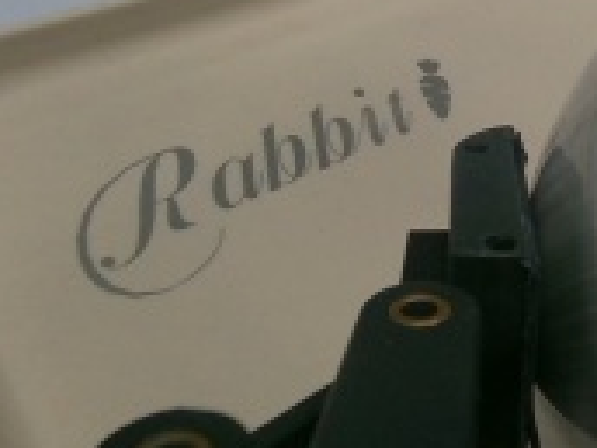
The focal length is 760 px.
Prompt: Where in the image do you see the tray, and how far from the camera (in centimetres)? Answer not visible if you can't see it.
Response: (88, 98), 18.8 cm

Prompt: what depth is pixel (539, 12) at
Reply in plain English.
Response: Looks like 22.2 cm.

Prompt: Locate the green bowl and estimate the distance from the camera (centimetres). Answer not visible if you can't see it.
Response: not visible

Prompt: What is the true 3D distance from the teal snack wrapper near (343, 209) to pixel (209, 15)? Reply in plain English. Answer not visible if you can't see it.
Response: not visible

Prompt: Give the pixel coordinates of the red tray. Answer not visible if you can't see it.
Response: not visible

